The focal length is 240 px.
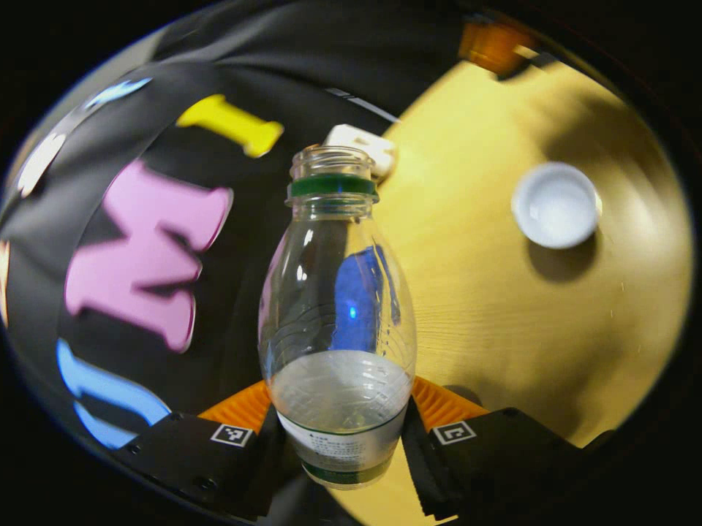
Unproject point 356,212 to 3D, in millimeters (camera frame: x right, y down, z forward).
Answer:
(2, -20, 80)

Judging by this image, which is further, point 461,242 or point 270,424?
point 461,242

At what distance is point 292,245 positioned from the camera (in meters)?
0.079

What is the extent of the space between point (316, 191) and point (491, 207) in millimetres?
275

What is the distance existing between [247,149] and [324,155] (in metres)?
0.551

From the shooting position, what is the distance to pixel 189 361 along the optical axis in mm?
306

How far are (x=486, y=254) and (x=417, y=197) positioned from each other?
0.705ft

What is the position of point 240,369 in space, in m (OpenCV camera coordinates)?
(-0.207, 0.227, 0.362)

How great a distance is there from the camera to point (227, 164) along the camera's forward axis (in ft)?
1.461

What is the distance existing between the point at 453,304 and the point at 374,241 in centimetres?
23.7

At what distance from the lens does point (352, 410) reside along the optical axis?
0.224 ft

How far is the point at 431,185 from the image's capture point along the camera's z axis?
1.293 feet

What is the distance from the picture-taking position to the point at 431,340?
0.280 meters

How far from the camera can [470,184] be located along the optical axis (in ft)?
0.996

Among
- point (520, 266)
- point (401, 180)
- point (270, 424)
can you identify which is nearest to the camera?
point (270, 424)

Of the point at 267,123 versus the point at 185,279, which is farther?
the point at 267,123

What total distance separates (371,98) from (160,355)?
1078 mm

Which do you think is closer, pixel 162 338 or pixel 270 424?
pixel 270 424

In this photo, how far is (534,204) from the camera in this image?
16.2 cm

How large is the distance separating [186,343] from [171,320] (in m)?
0.054

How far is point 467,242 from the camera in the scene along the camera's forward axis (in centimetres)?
28.5

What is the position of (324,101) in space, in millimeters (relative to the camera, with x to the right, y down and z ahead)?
(-85, -641, 626)

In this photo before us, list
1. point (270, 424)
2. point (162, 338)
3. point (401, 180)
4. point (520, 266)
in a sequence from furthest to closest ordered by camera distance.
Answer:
1. point (401, 180)
2. point (162, 338)
3. point (520, 266)
4. point (270, 424)
